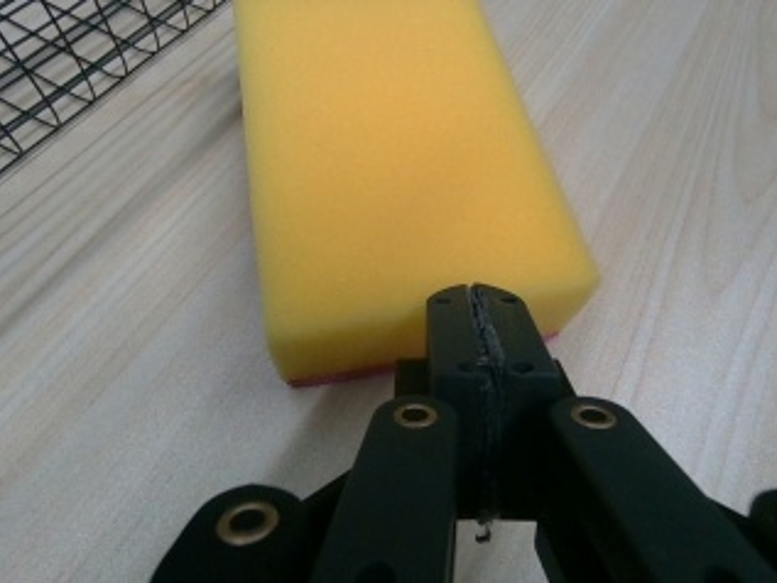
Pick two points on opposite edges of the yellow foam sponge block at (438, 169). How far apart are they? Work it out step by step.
Real span ≈ 6.6 cm
Endpoints: (251, 194), (542, 156)
Span in the image = sqrt((542 - 251)^2 + (194 - 156)^2) = 293 px
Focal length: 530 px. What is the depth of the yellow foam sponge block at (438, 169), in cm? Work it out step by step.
Depth = focal length * real span / span in the image = 530 * 6.6 / 293 = 11.9 cm
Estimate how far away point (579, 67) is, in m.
0.189
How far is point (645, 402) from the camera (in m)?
0.134
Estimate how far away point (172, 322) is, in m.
0.132
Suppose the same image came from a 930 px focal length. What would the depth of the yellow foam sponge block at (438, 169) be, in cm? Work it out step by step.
Depth = focal length * real span / span in the image = 930 * 6.6 / 293 = 20.9 cm
